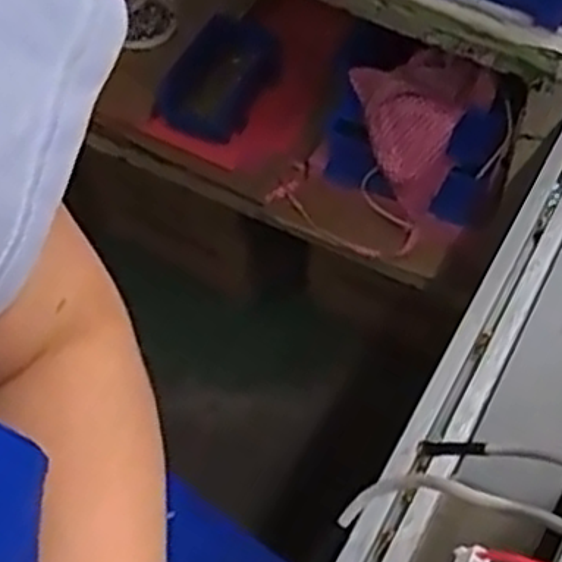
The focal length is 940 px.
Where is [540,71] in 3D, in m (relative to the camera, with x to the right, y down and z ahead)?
(0.227, -0.184, 0.800)

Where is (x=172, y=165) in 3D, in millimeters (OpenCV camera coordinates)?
(-138, -149, 1223)

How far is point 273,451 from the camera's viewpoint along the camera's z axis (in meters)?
1.517

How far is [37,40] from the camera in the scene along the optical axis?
0.281 meters

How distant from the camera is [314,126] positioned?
3.963ft

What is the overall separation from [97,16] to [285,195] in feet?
2.825

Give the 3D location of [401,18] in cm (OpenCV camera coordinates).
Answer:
(11.0, -24.2, 85.1)

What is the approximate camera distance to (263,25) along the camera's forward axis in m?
1.246

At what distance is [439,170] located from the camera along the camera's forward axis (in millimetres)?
1031

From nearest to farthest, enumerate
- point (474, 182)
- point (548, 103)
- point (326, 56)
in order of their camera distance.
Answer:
1. point (548, 103)
2. point (474, 182)
3. point (326, 56)

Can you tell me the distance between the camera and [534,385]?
2.191ft

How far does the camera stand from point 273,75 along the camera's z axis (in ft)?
4.045

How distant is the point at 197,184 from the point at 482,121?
39.3 cm

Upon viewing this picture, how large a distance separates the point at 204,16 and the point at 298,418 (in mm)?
630

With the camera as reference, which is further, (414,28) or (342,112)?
(342,112)

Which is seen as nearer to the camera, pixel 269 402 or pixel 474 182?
pixel 474 182

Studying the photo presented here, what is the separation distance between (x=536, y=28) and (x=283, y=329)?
2.575 ft

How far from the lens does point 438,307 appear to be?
135.3cm

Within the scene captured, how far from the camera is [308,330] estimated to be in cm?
147.4

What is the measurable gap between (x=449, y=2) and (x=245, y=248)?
730mm

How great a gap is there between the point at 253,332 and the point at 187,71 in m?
0.447

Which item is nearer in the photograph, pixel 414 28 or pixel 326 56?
pixel 414 28

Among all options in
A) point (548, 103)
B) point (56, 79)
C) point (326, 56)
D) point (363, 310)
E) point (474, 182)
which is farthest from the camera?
point (363, 310)
